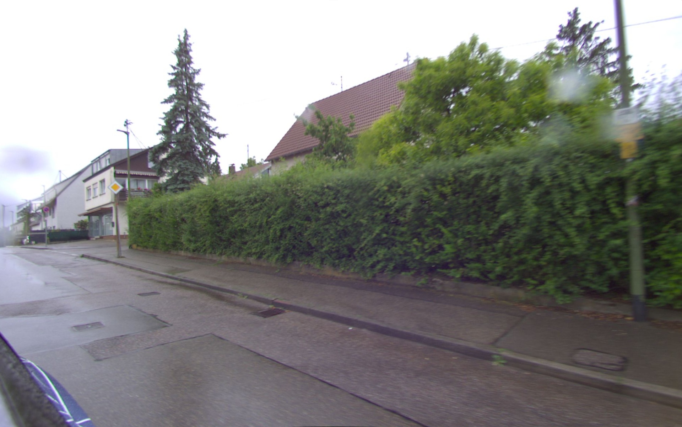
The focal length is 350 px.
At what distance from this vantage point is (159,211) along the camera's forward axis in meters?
15.0

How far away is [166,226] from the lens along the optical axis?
1479 centimetres

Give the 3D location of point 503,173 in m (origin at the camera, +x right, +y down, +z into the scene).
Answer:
(2.55, -0.58, 5.39)

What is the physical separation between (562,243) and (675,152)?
1.64m

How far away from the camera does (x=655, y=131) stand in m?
4.32

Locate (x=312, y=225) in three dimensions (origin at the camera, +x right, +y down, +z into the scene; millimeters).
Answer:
(-535, 300, 8288)

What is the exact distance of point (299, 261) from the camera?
358 inches

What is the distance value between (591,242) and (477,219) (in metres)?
1.74

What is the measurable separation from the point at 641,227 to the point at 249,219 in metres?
8.51

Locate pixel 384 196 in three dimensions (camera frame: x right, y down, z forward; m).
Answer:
(0.94, -0.30, 6.91)

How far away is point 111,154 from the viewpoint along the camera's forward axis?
34.8 m

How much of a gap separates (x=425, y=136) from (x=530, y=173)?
10.8ft

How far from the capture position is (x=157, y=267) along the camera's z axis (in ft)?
37.1

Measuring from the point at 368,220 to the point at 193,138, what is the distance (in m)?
14.0

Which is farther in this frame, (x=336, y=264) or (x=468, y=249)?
(x=336, y=264)

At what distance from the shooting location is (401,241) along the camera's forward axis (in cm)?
686

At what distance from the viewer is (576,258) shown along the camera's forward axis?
5.01 meters

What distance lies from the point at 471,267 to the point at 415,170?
193 centimetres

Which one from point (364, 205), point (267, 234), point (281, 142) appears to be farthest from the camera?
point (281, 142)

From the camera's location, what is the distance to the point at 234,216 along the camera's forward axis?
1064cm

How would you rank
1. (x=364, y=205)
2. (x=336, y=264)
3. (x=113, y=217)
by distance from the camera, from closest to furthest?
(x=364, y=205), (x=336, y=264), (x=113, y=217)

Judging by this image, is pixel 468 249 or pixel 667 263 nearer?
pixel 667 263

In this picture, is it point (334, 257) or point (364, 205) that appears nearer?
point (364, 205)
